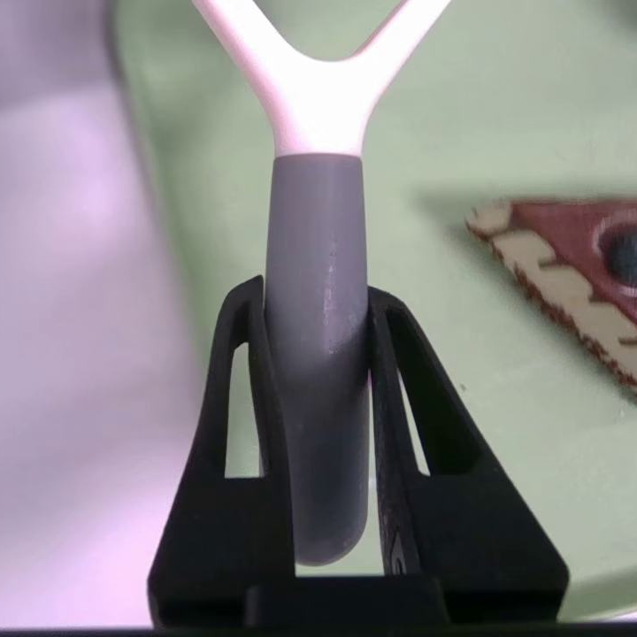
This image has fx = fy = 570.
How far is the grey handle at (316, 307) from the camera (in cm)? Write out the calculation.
True span ≈ 9.1 cm
Opposite edges: (315, 154), (318, 563)
Span in the image = √((318 − 315)² + (563 − 154)²) = 409 px
Distance = focal length × true span / span in the image = 570 × 9.1 / 409 = 12.7 cm
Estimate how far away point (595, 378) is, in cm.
20.5
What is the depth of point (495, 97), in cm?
20.5
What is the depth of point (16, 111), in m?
0.21
